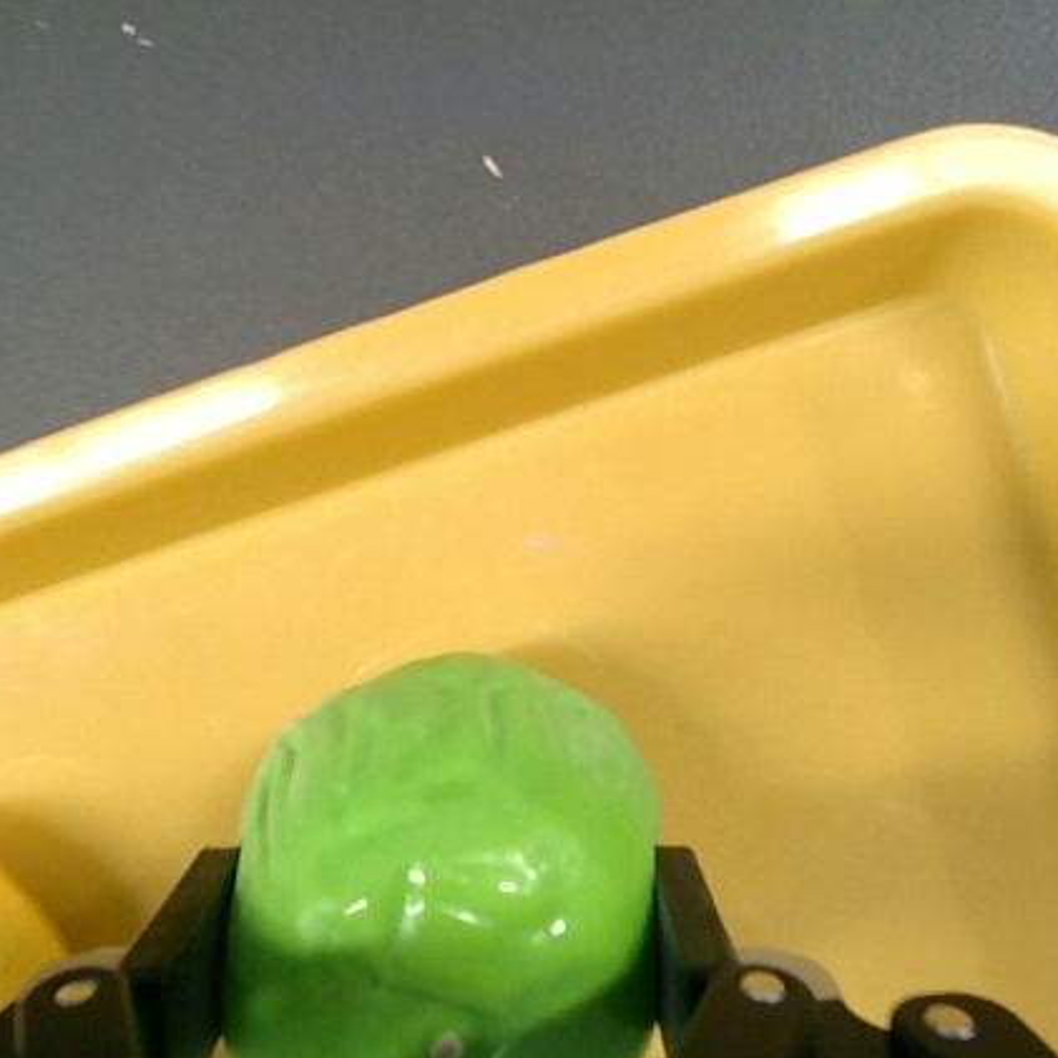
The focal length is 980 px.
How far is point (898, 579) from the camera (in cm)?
19.8
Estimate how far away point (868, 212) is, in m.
0.174
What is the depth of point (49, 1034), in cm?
10.7
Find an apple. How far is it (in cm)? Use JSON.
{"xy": [448, 900], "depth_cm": 12.3}
